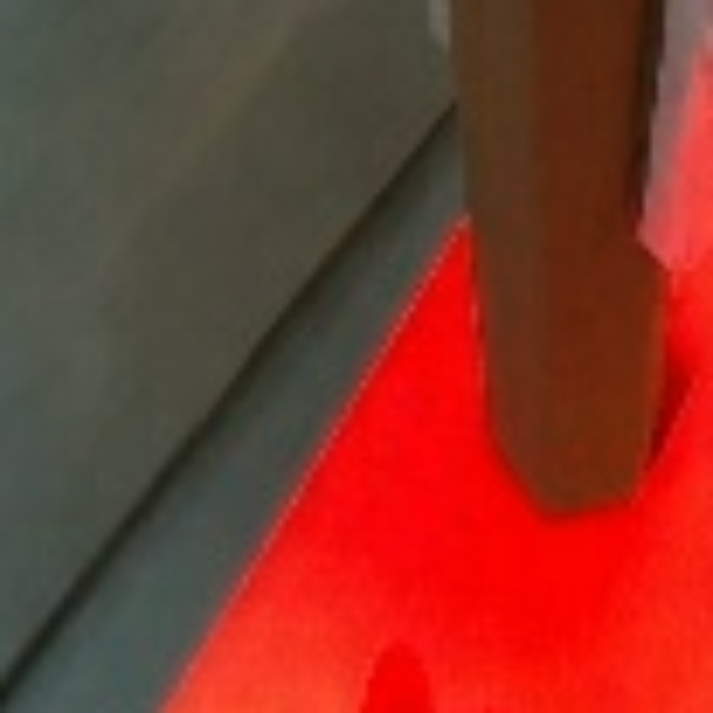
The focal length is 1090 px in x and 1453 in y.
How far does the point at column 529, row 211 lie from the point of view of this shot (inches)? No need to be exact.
Roughly 5 inches from the viewpoint.
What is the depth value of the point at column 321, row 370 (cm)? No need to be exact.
Around 28 centimetres.
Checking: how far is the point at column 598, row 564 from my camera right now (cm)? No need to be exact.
Approximately 19 centimetres.
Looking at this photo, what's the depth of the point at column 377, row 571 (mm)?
About 199 millimetres from the camera.
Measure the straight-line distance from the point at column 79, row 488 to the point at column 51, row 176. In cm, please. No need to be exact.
Around 5 centimetres.
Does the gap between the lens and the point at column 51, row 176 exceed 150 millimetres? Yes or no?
Yes
